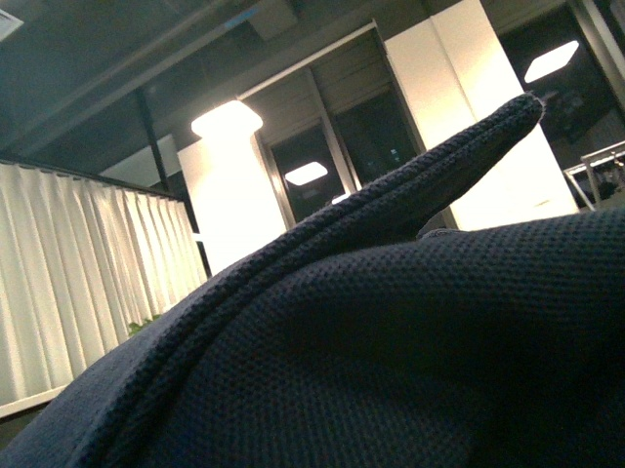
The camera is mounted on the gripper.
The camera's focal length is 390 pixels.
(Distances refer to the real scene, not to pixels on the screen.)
Say how far point 205,292 is from point 228,315.

0.2 inches

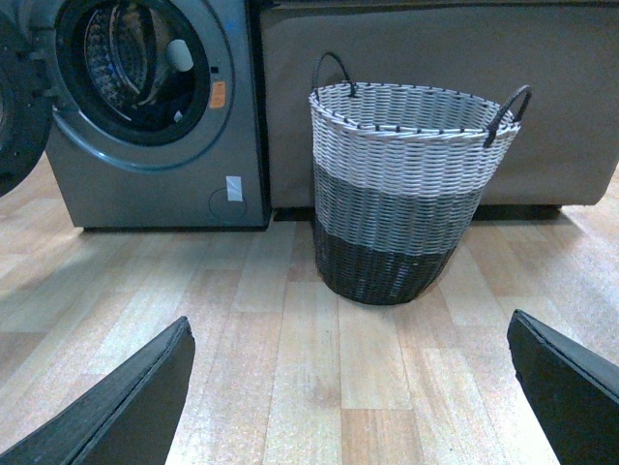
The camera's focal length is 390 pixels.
Say how far point 327,403 is from point 157,266.
(A) 23.8 inches (B) 51.4 inches

A

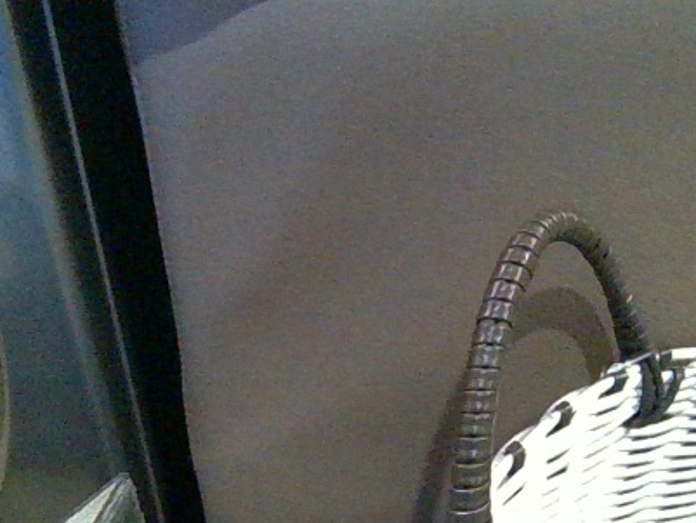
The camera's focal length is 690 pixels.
Say how far point 495,280 is from point 318,282.
(A) 2.4 inches (B) 4.6 inches

B

